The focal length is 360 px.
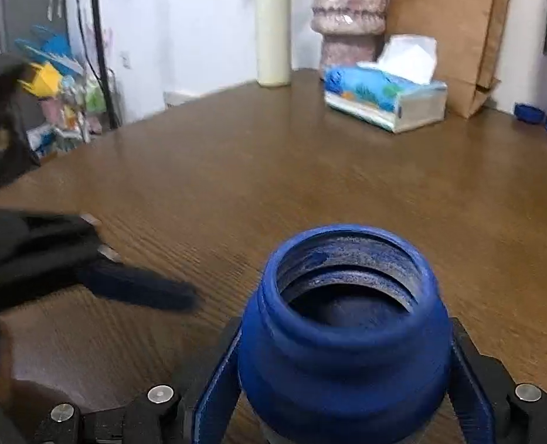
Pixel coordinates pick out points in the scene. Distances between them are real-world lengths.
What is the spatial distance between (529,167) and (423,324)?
0.354m

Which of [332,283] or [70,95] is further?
[70,95]

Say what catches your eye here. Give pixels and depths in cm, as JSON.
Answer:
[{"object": "brown paper bag", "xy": [447, 24], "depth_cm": 42.0}, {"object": "cup", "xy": [343, 357], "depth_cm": 6.5}, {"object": "white flask", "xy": [272, 24], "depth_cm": 54.4}, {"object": "tissue box", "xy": [384, 97], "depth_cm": 38.1}]

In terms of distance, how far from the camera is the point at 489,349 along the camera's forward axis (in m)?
0.156

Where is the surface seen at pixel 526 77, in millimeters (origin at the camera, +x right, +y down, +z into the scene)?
(384, -236, 430)

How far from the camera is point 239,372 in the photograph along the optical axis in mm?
94

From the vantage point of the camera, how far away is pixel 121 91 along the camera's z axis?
1.662 metres

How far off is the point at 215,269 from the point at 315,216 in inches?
3.42

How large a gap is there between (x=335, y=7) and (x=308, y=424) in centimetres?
59.1

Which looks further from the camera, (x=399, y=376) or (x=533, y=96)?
(x=533, y=96)

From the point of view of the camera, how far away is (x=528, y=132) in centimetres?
39.6

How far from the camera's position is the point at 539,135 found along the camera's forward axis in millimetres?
390

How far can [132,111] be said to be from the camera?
64.74 inches

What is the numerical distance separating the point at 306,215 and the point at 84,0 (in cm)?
237.6

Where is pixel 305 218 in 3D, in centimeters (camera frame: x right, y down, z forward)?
(2.4, -0.2, 27.0)

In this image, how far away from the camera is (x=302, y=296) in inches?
3.83

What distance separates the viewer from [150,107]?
4.801 ft

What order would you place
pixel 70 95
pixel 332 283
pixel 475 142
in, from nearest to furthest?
pixel 332 283, pixel 475 142, pixel 70 95
